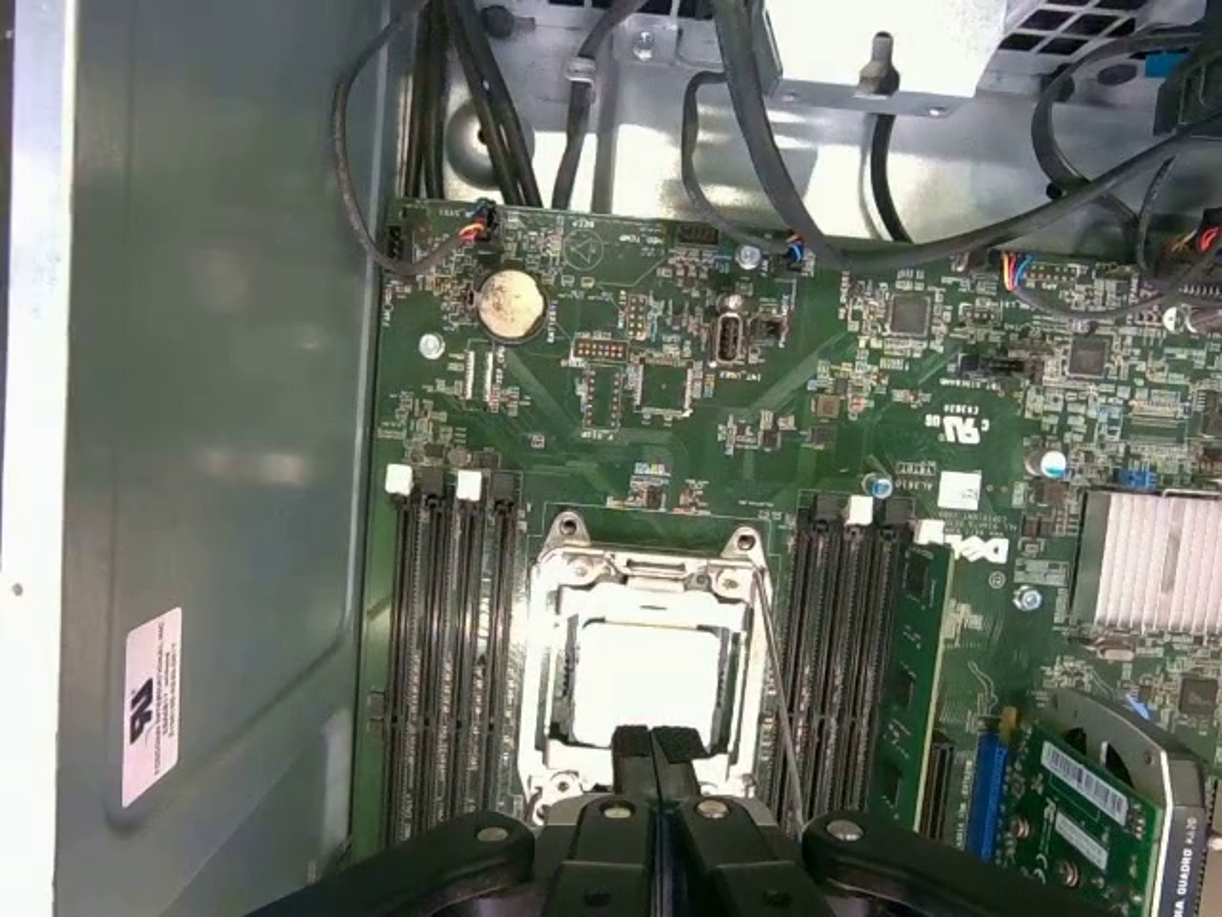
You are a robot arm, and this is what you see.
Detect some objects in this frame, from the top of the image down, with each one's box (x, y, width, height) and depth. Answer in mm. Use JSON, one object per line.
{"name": "black cable", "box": [552, 0, 97, 210], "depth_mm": 244}
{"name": "black cable", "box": [712, 0, 510, 273], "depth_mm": 178}
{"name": "black cable", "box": [447, 0, 95, 206], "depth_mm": 233}
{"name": "black cable", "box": [330, 2, 134, 275], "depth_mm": 188}
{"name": "black cable", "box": [447, 10, 76, 194], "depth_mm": 239}
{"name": "black cable", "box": [1031, 29, 170, 216], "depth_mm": 221}
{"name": "black cable", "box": [680, 73, 109, 181], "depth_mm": 243}
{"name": "black cable", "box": [869, 115, 44, 128], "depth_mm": 235}
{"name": "black cable", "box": [1134, 157, 42, 122], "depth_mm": 227}
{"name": "green motherboard", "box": [353, 208, 869, 648], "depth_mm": 241}
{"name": "black cable", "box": [1012, 233, 210, 88], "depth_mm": 230}
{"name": "silver heatsink", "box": [1073, 491, 149, 143], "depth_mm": 234}

